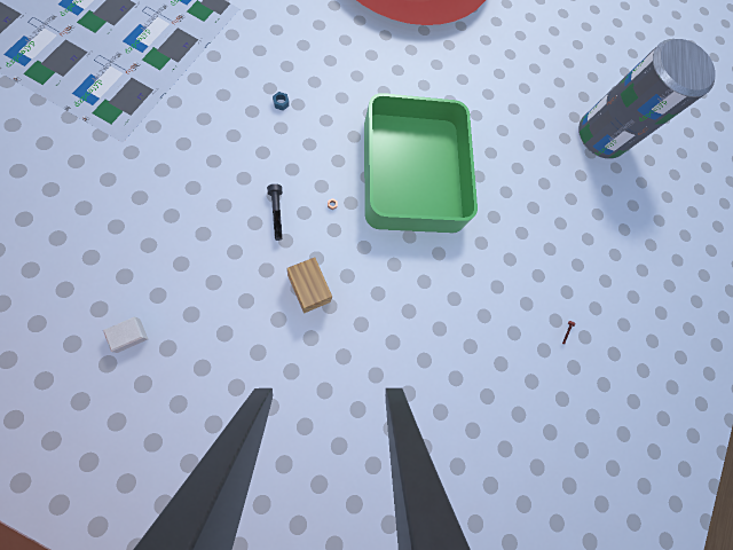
<question>distance camera the tray at (418, 164)
I need it in millimeters.</question>
<answer>467 millimeters</answer>
<question>Depth reading at the nut at (281, 96)? I need it in millimeters.</question>
<answer>460 millimeters</answer>
<question>What depth would a depth sensor at the camera report for the can at (647, 97)? I need it in millimeters.</question>
<answer>417 millimeters</answer>
<question>Hey, which is nearer the camera, the block at (309, 284) or point (223, 104)?</question>
<answer>The block at (309, 284)</answer>
<question>Which is closest to the camera between point (129, 450) and point (566, 245)?</question>
<answer>Point (129, 450)</answer>
